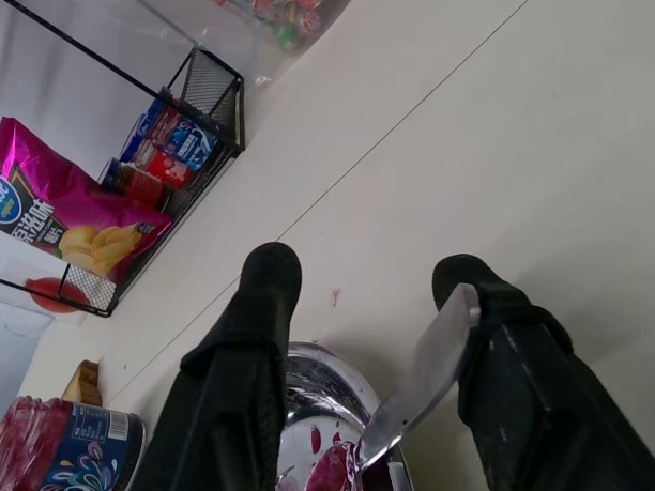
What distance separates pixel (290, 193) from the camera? 29.6 centimeters.
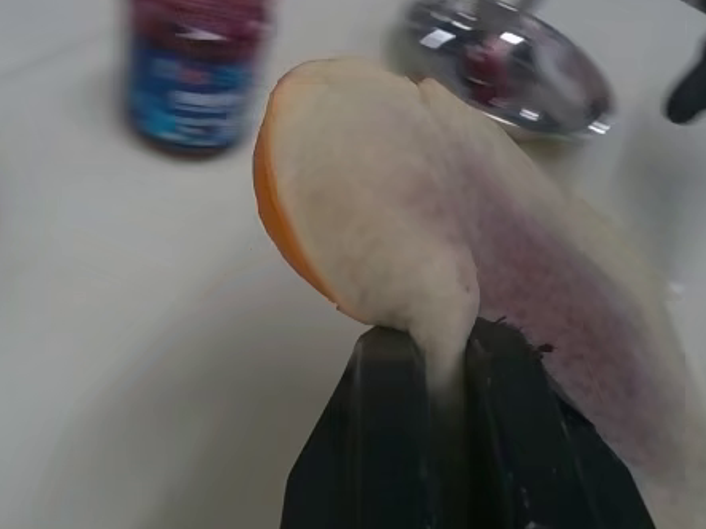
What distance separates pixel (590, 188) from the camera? 36.0 centimeters.
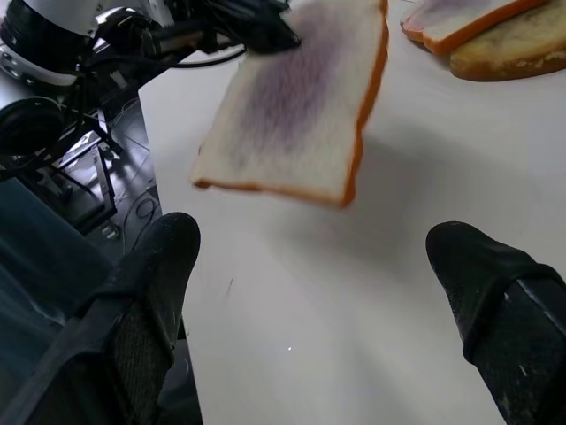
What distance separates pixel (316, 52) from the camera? 23.4 centimeters.
